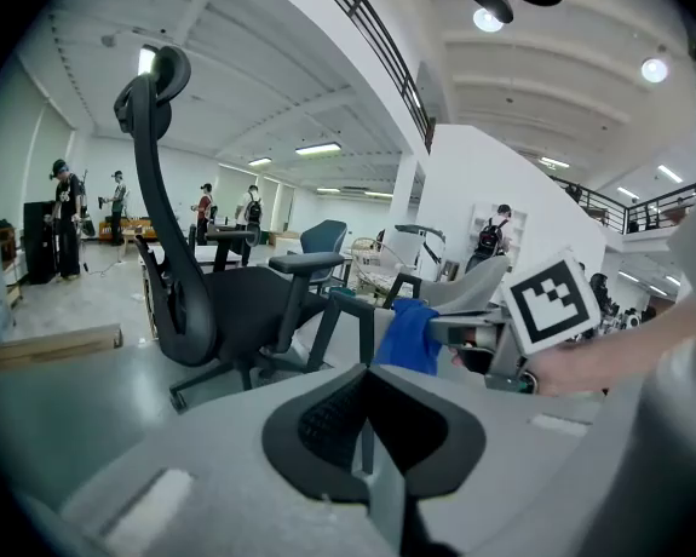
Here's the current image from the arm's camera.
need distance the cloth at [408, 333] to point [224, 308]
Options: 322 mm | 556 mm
556 mm
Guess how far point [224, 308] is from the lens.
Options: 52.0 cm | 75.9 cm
52.0 cm
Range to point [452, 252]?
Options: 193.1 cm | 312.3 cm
312.3 cm
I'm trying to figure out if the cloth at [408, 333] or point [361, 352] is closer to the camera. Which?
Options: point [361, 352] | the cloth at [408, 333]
the cloth at [408, 333]
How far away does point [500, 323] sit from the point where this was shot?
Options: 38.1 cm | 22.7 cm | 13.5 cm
13.5 cm
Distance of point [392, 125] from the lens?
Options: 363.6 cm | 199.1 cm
199.1 cm
